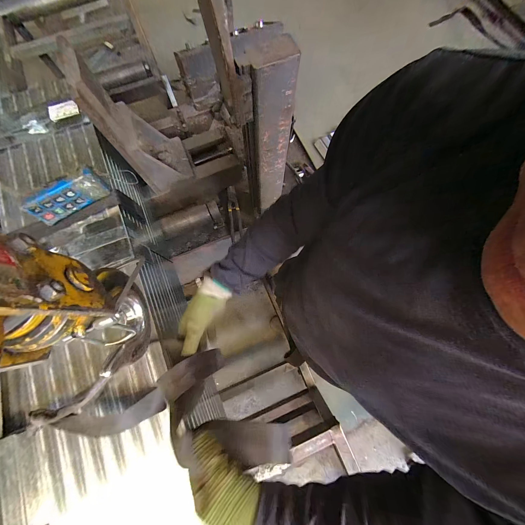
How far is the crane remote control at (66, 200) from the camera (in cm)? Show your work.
Opposite edges: (31, 215), (101, 177)
Actual size across the view ≈ 17.9 cm
Apparent size = √((101 − 31)² + (215 − 177)²) = 80 px
Focal length ≈ 220 px
Depth = focal length × actual size ÷ apparent size = 220 × 17.9 ÷ 80 = 49.2 cm
